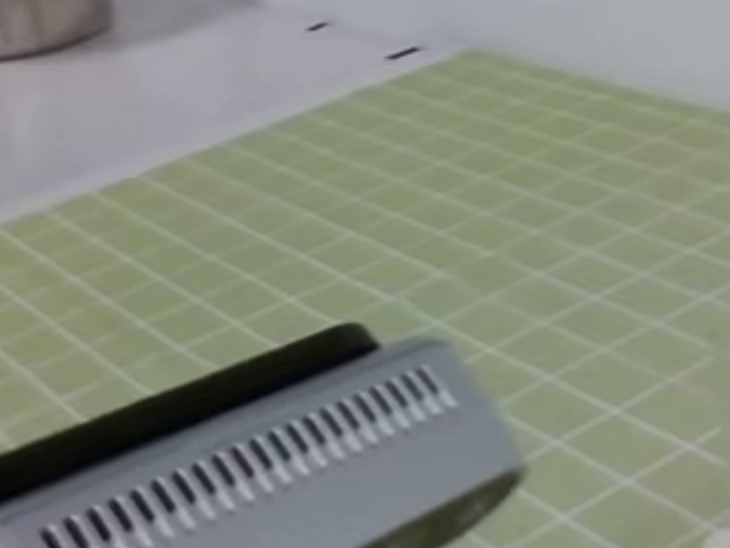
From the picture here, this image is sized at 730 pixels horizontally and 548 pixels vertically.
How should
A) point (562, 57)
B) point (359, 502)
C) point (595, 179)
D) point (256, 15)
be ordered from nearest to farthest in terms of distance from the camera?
1. point (359, 502)
2. point (595, 179)
3. point (562, 57)
4. point (256, 15)

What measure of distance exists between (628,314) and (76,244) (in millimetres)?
390

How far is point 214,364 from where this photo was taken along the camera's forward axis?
0.795 m

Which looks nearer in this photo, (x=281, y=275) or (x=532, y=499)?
(x=532, y=499)

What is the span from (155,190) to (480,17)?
36.6 centimetres

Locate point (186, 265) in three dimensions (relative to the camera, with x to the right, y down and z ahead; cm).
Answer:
(-11.6, -0.5, 91.9)

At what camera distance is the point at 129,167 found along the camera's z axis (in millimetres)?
1114

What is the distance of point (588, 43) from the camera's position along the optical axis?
3.793ft

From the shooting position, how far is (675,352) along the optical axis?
0.749 metres

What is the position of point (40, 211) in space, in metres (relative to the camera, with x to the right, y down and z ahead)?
(-0.236, -0.045, 1.037)

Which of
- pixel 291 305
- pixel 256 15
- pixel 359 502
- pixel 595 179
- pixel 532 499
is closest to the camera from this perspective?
pixel 359 502

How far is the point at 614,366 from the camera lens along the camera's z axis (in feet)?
2.438

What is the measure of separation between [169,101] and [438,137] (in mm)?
302

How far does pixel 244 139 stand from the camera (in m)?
1.123

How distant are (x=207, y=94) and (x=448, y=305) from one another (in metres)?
0.516

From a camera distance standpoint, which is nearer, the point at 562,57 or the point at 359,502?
the point at 359,502

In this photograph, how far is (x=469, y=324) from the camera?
31.67 inches

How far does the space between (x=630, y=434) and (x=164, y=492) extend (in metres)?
0.489

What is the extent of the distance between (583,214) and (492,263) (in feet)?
0.285

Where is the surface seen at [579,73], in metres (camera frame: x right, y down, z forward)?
(0.173, -0.161, 1.173)

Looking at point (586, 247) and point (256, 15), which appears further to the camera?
point (256, 15)

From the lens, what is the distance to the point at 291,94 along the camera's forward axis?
1.240m

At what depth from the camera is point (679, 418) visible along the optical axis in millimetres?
691
